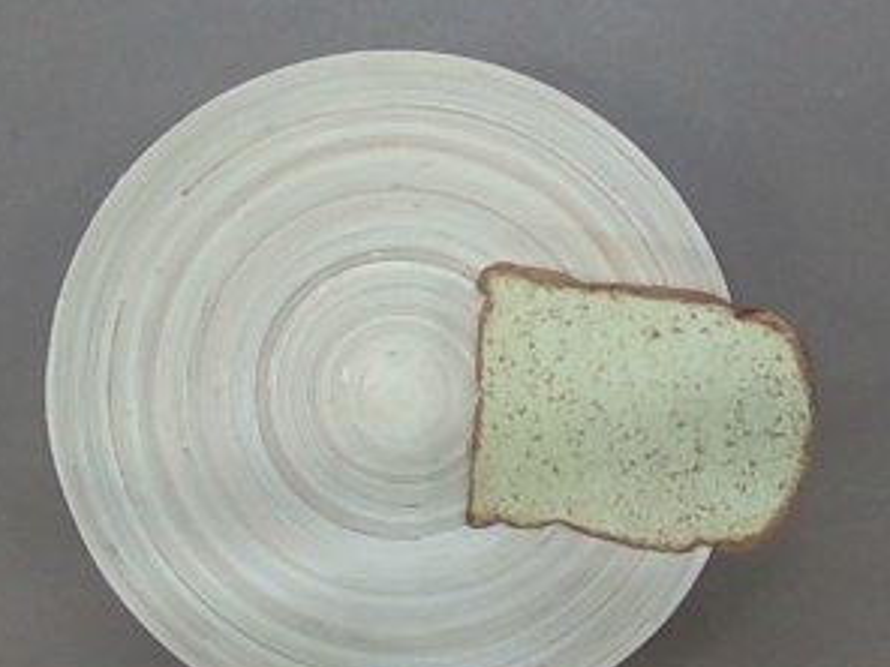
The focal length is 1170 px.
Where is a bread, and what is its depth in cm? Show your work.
Pixel: (638, 410)
Endpoints: (478, 393), (809, 438)
Size in the image = √((809 − 478)² + (438 − 393)²) = 334 px
True size ≈ 13.9 cm
Distance = focal length × true size / size in the image = 1170 × 13.9 / 334 = 48.7 cm
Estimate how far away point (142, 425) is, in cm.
51.5
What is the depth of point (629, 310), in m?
0.48
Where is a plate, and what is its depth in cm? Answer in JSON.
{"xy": [266, 313], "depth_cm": 51.8}
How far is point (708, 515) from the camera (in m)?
0.48
